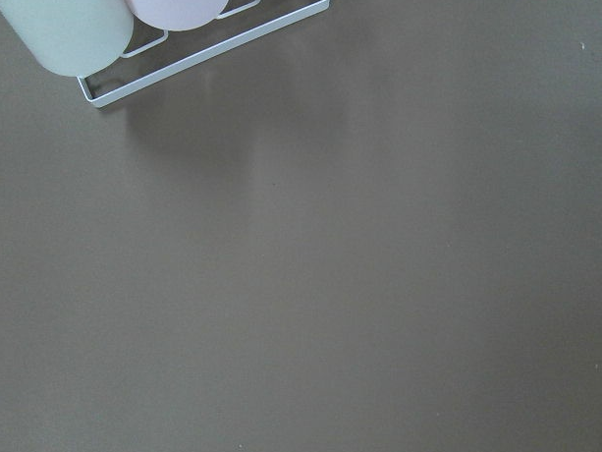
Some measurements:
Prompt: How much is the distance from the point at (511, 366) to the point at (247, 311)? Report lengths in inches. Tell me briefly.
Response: Around 8.5 inches.

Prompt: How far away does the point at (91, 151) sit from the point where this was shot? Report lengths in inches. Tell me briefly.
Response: Approximately 15.3 inches.

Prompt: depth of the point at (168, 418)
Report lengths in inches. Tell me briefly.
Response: The point at (168, 418) sits about 14.4 inches away.

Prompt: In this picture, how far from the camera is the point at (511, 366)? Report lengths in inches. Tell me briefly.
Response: Close to 14.5 inches.

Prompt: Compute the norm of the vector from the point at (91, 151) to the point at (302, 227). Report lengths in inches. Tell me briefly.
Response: It comes to 7.6 inches.

